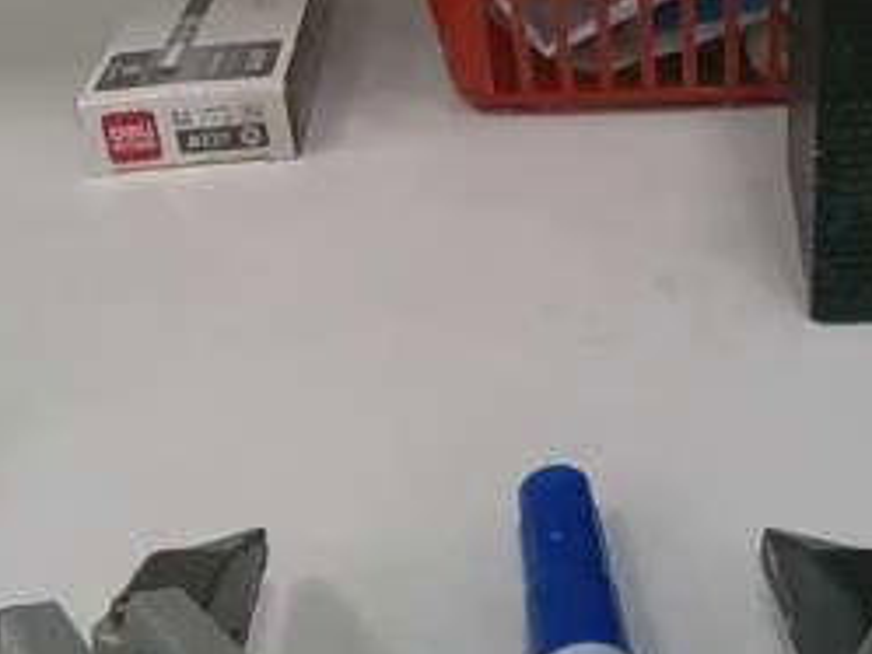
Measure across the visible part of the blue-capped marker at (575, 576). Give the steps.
Real span ~ 1.3 cm
Edges: (525, 580), (615, 573)
Span in pixels = sqrt((615 - 525)**2 + (580 - 573)**2) = 90 px
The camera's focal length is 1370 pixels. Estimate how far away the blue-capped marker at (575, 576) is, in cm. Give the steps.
Distance from the camera = focal length * real span / span in pixels = 1370 * 1.3 / 90 = 19.8 cm
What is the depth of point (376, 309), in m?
0.302
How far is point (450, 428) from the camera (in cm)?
26.4
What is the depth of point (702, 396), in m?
0.265
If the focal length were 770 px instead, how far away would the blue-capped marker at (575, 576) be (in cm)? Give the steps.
Distance from the camera = focal length * real span / span in pixels = 770 * 1.3 / 90 = 11.1 cm
